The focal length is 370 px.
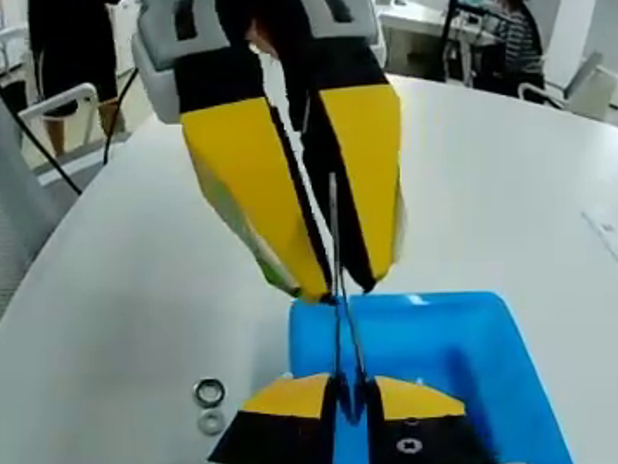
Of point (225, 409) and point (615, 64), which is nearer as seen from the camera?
point (225, 409)

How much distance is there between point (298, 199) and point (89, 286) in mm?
237

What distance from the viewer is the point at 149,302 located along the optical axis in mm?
236

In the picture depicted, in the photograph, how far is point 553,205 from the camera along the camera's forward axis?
36.7 centimetres

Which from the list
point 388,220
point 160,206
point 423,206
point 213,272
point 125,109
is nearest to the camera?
point 388,220

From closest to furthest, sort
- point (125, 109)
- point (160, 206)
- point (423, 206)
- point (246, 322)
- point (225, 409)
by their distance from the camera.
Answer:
point (225, 409)
point (246, 322)
point (160, 206)
point (423, 206)
point (125, 109)

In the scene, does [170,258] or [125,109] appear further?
[125,109]

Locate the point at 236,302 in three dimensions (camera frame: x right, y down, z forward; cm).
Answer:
(-5.0, 4.8, 24.4)

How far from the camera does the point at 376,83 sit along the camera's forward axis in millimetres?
88

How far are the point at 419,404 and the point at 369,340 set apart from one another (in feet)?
0.37

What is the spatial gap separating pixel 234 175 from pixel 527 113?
2.498ft

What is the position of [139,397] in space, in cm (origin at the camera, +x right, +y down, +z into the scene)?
(-10.1, 9.6, 18.2)

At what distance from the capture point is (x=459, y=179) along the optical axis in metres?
0.39

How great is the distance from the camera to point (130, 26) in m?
2.87

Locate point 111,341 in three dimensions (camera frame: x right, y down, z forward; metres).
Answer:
(-0.131, 0.072, 0.207)

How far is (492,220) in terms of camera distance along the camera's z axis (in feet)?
1.10

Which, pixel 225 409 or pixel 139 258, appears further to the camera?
pixel 139 258

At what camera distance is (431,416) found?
81 millimetres

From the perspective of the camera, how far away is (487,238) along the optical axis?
12.34 inches

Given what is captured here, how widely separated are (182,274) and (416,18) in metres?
2.29

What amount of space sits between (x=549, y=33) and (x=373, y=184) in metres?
5.09

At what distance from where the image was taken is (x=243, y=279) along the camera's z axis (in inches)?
10.23

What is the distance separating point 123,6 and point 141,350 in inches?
140.94
